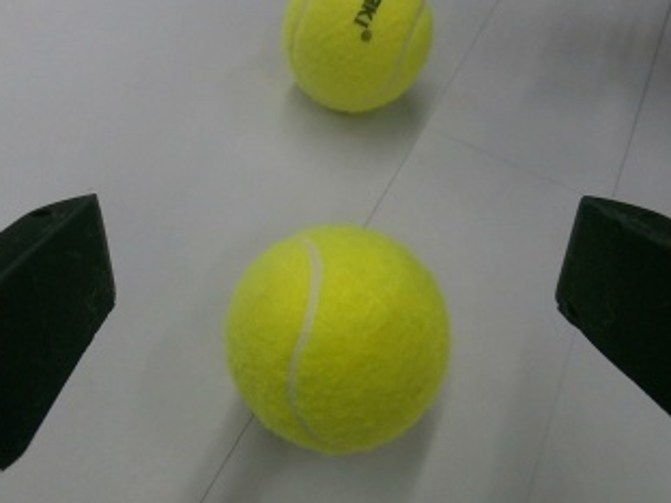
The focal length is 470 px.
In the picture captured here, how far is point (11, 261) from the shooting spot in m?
0.063

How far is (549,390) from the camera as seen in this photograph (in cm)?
17.4

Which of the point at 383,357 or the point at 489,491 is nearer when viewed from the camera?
the point at 383,357

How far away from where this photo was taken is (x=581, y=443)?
6.49 inches

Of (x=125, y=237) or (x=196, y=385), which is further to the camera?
(x=125, y=237)

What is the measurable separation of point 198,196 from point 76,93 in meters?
0.092

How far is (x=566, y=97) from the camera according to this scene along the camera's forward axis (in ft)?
0.835

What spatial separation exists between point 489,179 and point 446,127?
0.116 feet

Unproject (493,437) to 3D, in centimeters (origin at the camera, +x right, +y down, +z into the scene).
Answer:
(5.4, 6.4, 16.3)

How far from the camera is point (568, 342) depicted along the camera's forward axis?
0.602 feet

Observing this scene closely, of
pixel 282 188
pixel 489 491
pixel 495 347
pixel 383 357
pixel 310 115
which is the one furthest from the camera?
pixel 310 115

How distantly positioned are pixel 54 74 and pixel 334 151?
0.150 meters

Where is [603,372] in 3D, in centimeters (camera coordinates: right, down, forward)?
(9.9, 4.5, 17.9)

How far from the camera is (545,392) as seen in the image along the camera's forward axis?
173 millimetres

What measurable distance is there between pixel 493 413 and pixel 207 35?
23.5cm

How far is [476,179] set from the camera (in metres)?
0.221

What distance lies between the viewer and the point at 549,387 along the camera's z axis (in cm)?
17.4

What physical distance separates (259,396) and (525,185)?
0.533ft

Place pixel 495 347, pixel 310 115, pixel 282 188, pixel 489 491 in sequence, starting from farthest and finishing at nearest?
pixel 310 115, pixel 282 188, pixel 495 347, pixel 489 491

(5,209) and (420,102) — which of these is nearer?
(5,209)

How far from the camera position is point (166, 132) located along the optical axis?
0.713 feet

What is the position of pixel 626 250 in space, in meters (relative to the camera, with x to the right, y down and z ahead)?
(0.042, 0.000, 0.071)
